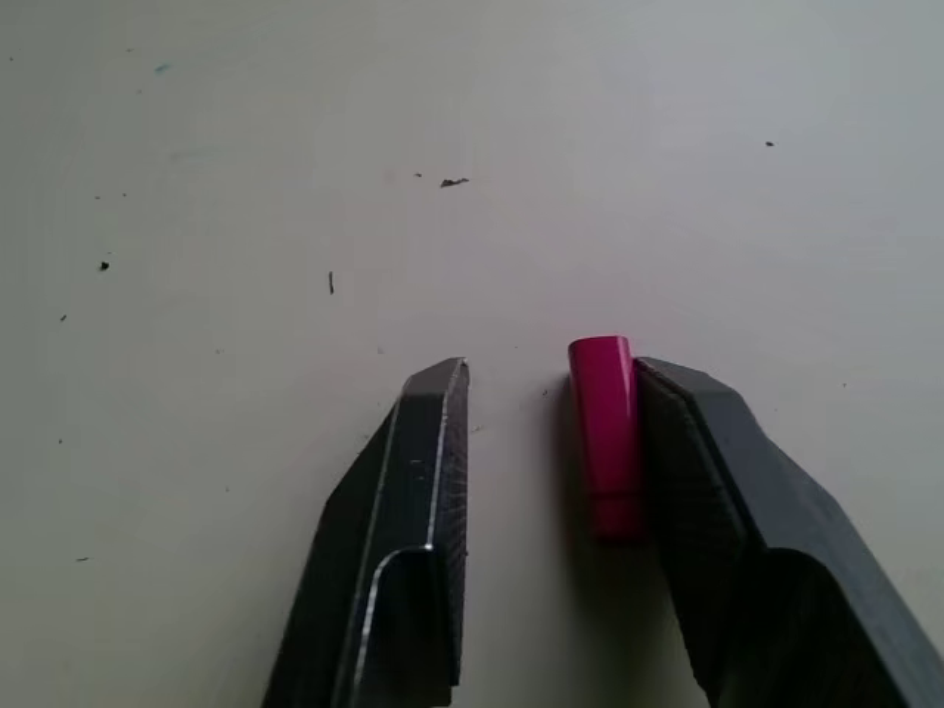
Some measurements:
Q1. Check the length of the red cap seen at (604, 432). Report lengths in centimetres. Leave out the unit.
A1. 3.1

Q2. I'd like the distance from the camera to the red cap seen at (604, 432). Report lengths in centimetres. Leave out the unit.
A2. 8.6

